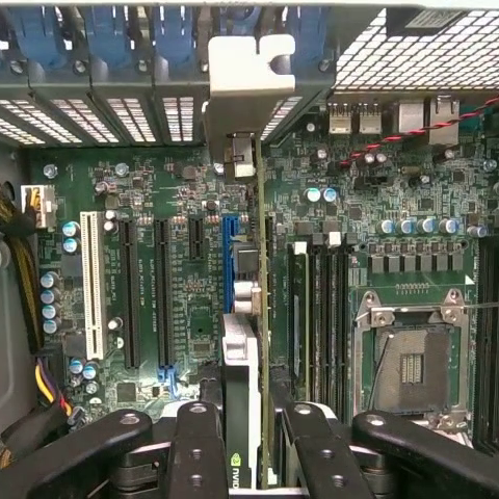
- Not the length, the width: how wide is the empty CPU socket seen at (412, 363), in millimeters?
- approximately 45 millimeters
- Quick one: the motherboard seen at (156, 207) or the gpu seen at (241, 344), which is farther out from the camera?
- the motherboard
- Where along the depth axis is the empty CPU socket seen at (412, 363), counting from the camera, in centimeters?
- approximately 26.2 centimeters
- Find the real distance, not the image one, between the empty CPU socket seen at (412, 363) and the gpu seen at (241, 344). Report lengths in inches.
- approximately 6.9 inches
